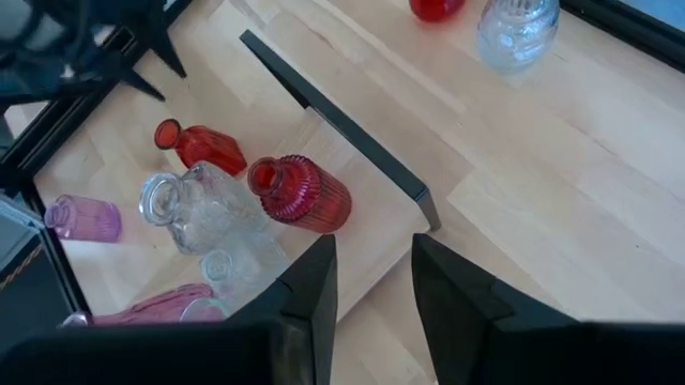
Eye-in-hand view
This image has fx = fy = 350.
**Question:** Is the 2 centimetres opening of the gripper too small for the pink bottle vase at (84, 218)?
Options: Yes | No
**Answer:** Yes

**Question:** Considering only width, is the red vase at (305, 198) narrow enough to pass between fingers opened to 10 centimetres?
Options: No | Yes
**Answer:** Yes

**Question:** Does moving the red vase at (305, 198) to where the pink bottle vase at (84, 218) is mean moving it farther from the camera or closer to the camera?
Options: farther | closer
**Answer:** farther

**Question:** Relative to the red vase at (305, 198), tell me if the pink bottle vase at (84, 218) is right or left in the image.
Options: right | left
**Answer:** left

